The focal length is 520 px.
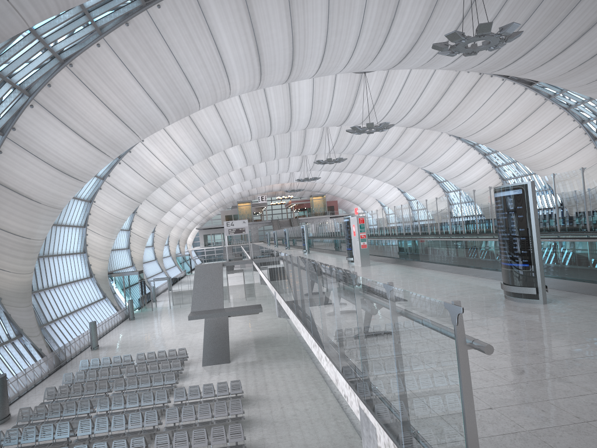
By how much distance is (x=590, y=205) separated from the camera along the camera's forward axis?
10433 mm

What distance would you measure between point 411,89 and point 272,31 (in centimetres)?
2210

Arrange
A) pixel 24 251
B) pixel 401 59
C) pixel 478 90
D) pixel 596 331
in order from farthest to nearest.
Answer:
pixel 478 90 > pixel 401 59 > pixel 24 251 > pixel 596 331

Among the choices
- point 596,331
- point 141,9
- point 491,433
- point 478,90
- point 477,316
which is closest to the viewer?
point 491,433

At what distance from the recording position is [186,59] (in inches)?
1052

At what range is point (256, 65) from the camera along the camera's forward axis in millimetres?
29569

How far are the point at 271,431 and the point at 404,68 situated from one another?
91.2 feet

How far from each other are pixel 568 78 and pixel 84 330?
1530 inches

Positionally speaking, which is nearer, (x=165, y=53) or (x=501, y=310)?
(x=501, y=310)

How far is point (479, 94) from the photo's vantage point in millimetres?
46638

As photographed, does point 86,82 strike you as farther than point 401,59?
No

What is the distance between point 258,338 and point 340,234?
888cm

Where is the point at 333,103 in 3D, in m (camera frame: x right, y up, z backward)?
(3.13, 10.86, -46.65)

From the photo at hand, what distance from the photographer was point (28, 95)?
23.8m

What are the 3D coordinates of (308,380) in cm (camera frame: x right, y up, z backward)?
(44, -678, -2247)

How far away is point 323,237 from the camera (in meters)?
40.9

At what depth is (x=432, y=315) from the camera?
8.26 feet

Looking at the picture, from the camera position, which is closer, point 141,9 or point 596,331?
point 596,331

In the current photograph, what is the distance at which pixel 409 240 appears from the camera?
55.6 ft

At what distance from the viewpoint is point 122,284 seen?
169ft

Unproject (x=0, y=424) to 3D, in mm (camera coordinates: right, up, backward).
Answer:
(-11746, -7888, -20364)

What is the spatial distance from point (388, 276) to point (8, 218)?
22046mm

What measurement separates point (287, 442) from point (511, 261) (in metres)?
10.5
